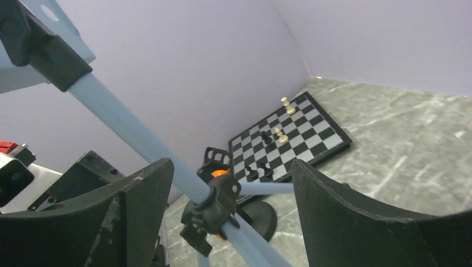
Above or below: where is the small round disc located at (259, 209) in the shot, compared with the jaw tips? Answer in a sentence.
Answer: The small round disc located at (259, 209) appears below the jaw tips in the shot.
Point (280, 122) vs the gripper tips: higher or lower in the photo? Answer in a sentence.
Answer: In the photo, point (280, 122) appears higher than the gripper tips.
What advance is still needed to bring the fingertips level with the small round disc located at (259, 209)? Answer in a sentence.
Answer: In the pointing direction, the distance still to close between the jaws and the small round disc located at (259, 209) is 12.9 cm.
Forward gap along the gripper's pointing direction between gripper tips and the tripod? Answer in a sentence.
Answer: Moving straight along its axis, the tool tip reaches the level of the tripod after 5.7 cm.
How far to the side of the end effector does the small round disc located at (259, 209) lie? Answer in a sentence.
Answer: The lateral move that lines the hand up with the small round disc located at (259, 209) is 4.7 cm to the right.
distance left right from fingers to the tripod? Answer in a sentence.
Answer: In the left-right direction, the tripod is displaced from the claw by 12.4 cm to the left.
